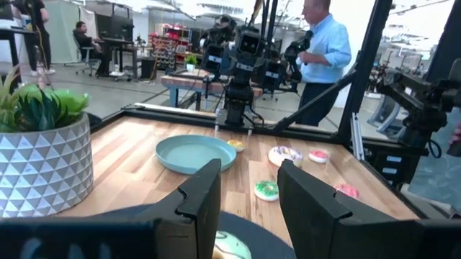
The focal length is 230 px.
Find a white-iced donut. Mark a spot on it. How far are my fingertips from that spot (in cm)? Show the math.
Where the fingertips would meet: pixel (253, 172), depth ≈ 11.0 cm
White-iced donut: pixel (281, 153), depth ≈ 59.3 cm
Forward = object depth - fingertip depth = 59.3 - 11.0 = 48.3 cm
Right of the fingertips ≈ 11.4 cm
Down from the fingertips ≈ 3.6 cm
Straight-line distance = √(forward² + right² + down²) = √(48.3² + 11.4² + 3.6²) = 49.8 cm
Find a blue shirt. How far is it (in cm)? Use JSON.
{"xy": [324, 43], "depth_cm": 175.3}
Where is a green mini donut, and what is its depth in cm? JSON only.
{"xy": [266, 188], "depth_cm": 44.5}
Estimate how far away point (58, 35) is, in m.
4.45
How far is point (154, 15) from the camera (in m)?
4.54
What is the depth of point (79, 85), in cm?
420.9
